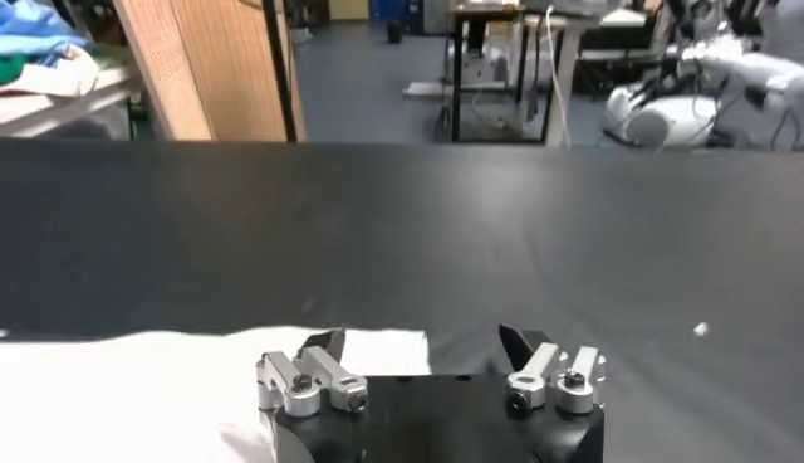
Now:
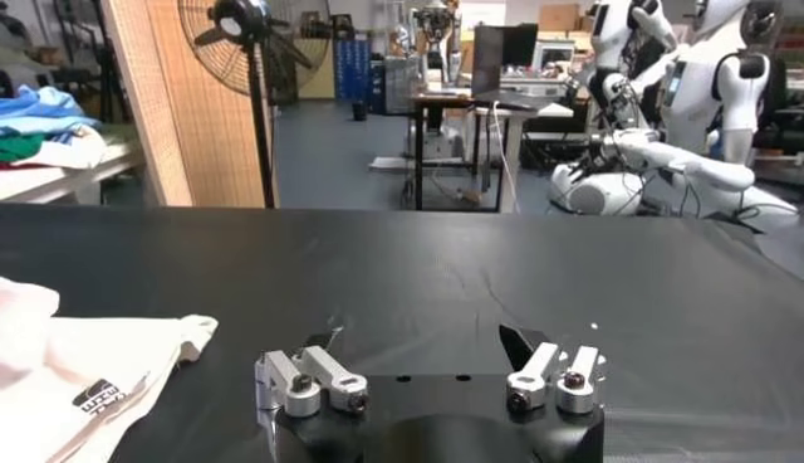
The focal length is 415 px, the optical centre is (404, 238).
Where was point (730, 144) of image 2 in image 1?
out of view
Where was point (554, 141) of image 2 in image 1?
[615, 60]
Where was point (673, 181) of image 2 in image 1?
[765, 105]
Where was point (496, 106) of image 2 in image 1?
[550, 14]
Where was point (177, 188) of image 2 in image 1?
[190, 119]
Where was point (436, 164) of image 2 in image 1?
[476, 89]
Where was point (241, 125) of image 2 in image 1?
[260, 46]
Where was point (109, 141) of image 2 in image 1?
[105, 64]
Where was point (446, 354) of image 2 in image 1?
[469, 363]
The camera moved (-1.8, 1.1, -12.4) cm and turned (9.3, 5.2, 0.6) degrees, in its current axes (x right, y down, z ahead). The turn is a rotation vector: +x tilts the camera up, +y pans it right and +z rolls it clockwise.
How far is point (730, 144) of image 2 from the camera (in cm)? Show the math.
Match in image 1: out of view, so can't triangulate
Depth by eye: about 135.1 cm
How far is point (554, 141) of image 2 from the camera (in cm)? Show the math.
Match in image 1: (615, 60)
Lens distortion: small
Without the rotation = (615, 60) rotated by (-9.3, -5.2, -0.6) degrees = (559, 139)
Parallax in x = 559 - 554 = 5 px, too small to triangulate
Depth by eye: about 377.5 cm
